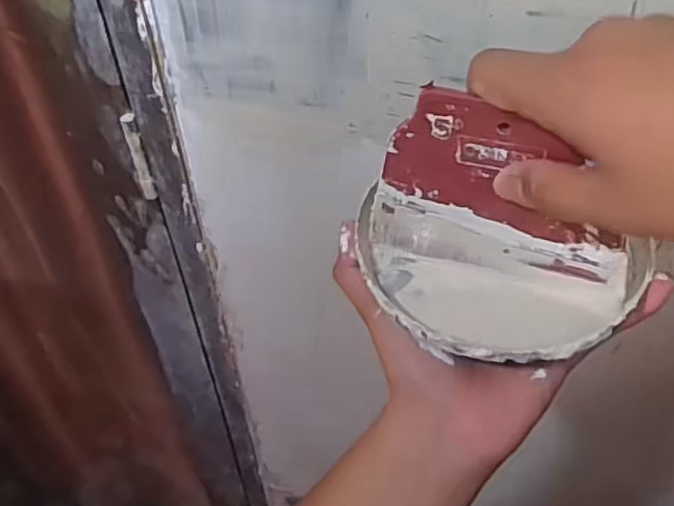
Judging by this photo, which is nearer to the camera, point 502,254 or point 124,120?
point 502,254

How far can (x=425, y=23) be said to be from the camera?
1.249 ft

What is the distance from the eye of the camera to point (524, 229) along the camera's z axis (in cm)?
29.8

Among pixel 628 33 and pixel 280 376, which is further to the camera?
pixel 280 376

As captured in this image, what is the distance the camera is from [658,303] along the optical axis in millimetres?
307

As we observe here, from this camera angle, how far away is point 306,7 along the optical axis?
1.300 ft

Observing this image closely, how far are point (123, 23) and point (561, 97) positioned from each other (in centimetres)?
33.5

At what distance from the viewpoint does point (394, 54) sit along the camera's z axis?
1.316 ft

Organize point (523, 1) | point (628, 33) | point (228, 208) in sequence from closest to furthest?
point (628, 33) → point (523, 1) → point (228, 208)

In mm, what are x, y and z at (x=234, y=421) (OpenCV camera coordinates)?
(-122, 199, 807)

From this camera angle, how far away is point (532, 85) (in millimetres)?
235

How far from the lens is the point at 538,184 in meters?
0.253

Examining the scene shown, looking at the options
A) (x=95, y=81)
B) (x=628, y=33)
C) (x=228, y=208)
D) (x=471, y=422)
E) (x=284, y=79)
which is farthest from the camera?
(x=228, y=208)

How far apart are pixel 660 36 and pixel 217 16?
293 mm

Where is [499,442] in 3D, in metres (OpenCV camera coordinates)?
(0.075, 0.086, 0.305)

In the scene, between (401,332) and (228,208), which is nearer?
(401,332)

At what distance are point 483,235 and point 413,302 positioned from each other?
0.159ft

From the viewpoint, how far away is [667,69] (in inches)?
7.94

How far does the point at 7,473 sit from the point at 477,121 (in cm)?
184.8

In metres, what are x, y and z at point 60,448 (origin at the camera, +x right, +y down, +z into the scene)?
(-0.732, 0.511, 1.806)

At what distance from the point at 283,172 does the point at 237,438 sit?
1.348 ft

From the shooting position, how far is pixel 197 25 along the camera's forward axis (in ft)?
1.408

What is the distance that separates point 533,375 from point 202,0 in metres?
0.306
